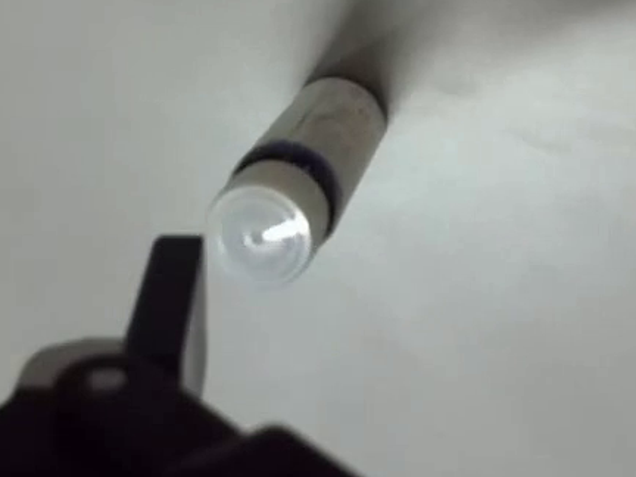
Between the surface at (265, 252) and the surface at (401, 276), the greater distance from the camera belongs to the surface at (401, 276).
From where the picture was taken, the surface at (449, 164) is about 27.0 cm away.
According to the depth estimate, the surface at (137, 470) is 10.2 cm from the camera.
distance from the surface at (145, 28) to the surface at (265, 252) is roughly 9.5 cm
